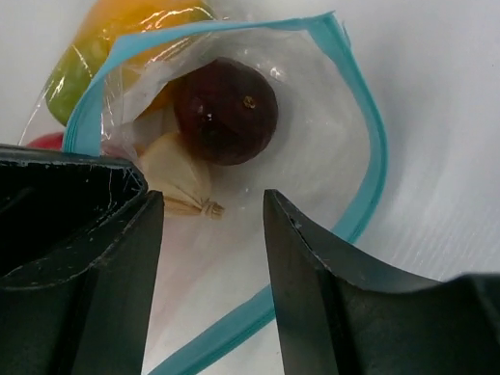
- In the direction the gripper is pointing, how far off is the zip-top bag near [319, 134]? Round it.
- Roughly 5 centimeters.
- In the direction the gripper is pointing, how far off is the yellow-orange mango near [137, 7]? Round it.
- Roughly 9 centimeters.
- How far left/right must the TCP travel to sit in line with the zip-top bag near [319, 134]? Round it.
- 5 centimeters to the right.
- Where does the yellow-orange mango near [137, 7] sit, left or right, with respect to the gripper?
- Left.
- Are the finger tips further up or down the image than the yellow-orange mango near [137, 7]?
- Down.
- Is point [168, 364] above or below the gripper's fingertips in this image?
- Below.
